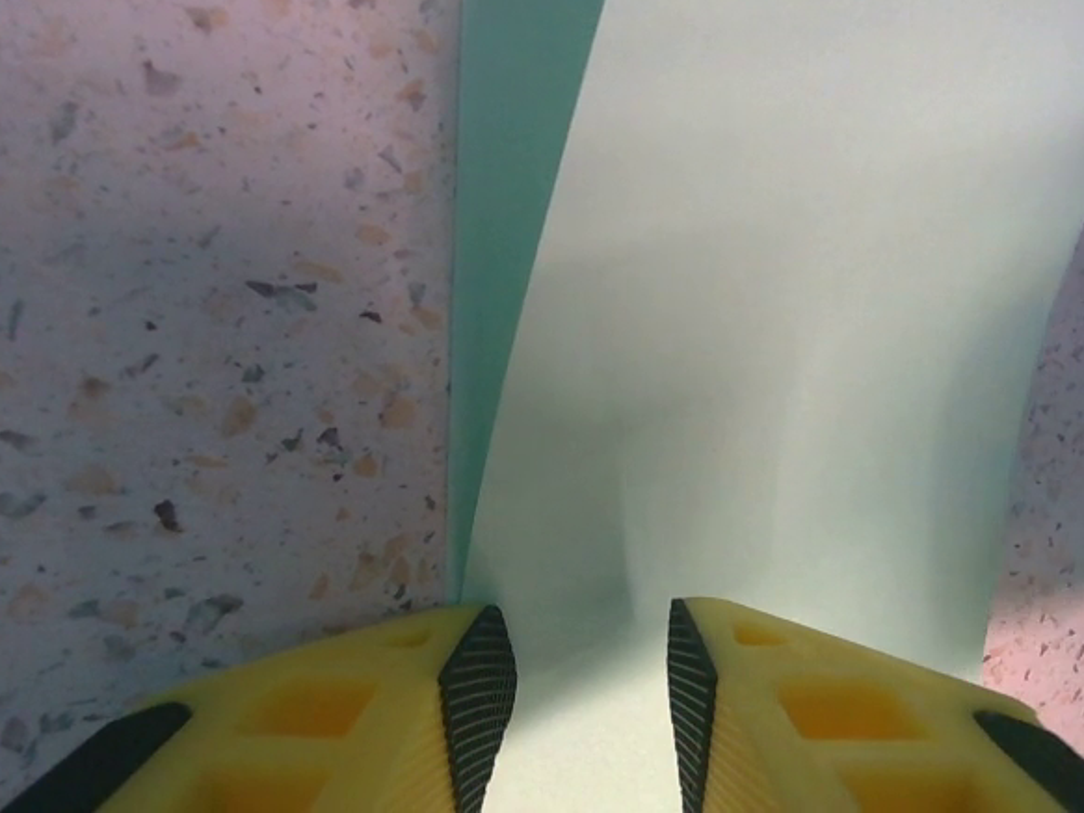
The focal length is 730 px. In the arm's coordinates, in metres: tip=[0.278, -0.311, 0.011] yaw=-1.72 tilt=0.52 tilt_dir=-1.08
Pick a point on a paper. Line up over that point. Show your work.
Paper: pixel (841, 138)
Spot straight below the gripper: (567, 620)
Gap right in the image ≈ 0.039 m
Gap up in the image ≈ 0.064 m
Image right, in the arm's axes = (cos(yaw), sin(yaw)) = (cos(-1.72), sin(-1.72)) = (-0.149, -0.989)
Image up, in the arm's axes = (-sin(yaw), cos(yaw)) = (0.989, -0.149)
Move = gap right × image right + gap up × image up = 0.039 × (-0.149, -0.989) + 0.064 × (0.989, -0.149) = (0.057, -0.048) m
Goal = tip + move = (0.278, -0.311) + (0.057, -0.048) = (0.335, -0.359) m
Length of the move = √(0.057² + (-0.048)²) = 0.075 m
Lined up already (within 0.02 m)? 0.075 ≥ 0.02, so no
